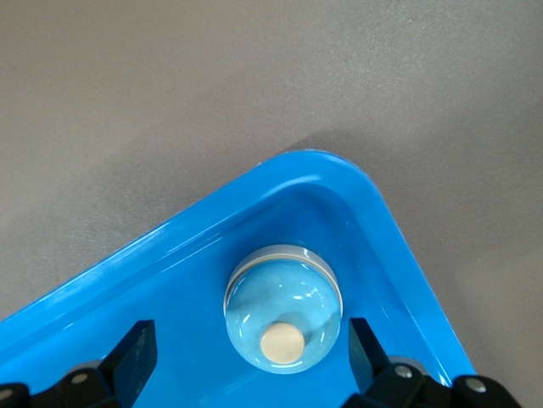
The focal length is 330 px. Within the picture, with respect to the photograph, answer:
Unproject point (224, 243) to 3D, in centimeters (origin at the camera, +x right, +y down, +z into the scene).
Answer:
(-2.7, 2.1, 18.0)

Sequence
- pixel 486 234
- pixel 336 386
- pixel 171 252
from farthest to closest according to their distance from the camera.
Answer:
1. pixel 336 386
2. pixel 486 234
3. pixel 171 252

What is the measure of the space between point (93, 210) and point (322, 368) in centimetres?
16.1

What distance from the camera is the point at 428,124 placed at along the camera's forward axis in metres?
0.16

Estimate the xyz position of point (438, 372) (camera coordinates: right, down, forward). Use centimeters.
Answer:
(8.3, 8.4, 16.4)

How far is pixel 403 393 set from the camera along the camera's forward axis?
9.4cm

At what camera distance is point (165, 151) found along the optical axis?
0.17 m

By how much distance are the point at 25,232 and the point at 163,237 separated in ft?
0.33

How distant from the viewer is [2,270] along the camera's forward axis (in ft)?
0.63

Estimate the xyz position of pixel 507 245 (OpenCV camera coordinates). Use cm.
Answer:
(12.6, 2.1, 17.5)

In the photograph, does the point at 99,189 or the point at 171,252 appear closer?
the point at 171,252

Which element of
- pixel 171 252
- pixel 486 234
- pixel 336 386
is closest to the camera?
pixel 171 252

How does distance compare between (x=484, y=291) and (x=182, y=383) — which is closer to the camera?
(x=484, y=291)

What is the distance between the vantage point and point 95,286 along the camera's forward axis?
15.8 cm

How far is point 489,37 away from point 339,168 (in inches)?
3.89

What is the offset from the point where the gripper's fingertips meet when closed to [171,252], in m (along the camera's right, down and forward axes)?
(-0.036, -0.038, -0.012)

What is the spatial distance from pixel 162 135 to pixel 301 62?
0.261 feet

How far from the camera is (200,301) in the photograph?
0.19m

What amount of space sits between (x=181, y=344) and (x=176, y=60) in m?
0.16

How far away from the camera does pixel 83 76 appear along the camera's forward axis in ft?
0.54

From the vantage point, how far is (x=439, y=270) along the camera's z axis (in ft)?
0.59

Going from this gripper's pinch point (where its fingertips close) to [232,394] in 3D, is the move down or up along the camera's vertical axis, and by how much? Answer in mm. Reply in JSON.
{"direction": "down", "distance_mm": 58}

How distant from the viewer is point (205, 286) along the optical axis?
0.19 m

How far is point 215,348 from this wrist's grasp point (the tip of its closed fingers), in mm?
47

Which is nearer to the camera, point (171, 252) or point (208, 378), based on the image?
point (171, 252)

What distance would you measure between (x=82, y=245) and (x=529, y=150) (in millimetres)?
244

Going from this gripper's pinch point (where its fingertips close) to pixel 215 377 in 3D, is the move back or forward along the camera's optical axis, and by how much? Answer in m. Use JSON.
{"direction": "forward", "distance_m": 0.036}
